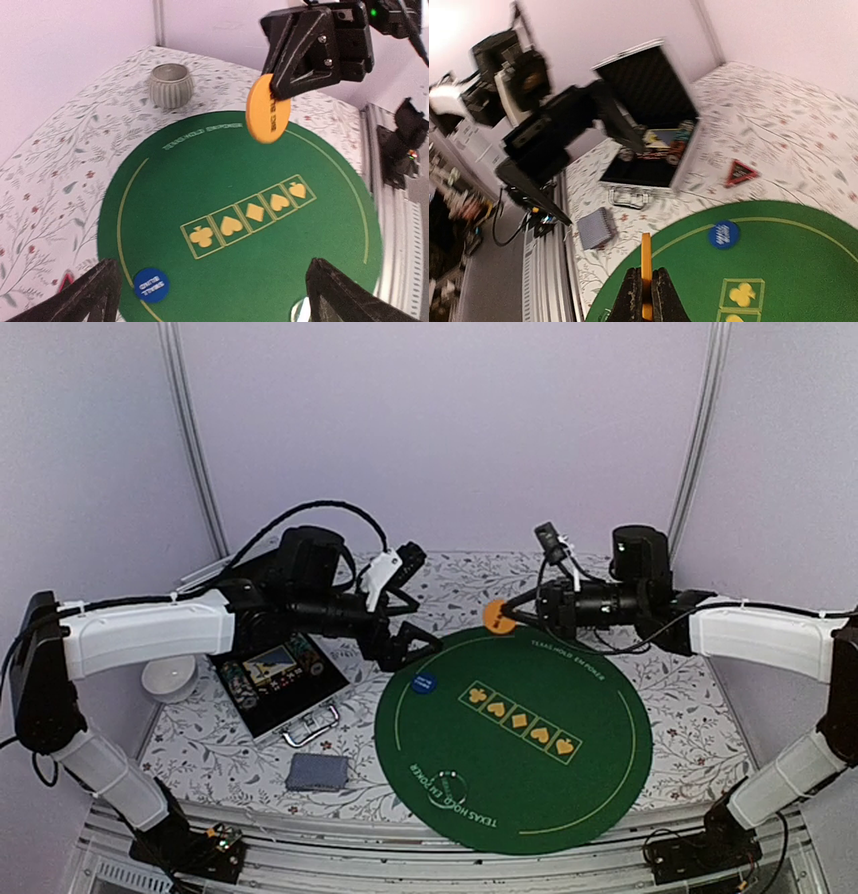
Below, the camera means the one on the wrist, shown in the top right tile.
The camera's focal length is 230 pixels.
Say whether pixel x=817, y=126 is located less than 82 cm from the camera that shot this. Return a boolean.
True
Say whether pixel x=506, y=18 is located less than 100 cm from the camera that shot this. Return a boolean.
True
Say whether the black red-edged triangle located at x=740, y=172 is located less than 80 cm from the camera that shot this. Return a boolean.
True
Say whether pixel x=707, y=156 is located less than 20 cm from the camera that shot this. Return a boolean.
False
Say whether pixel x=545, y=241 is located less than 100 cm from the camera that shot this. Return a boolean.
True
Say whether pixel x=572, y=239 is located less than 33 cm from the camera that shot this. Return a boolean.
False
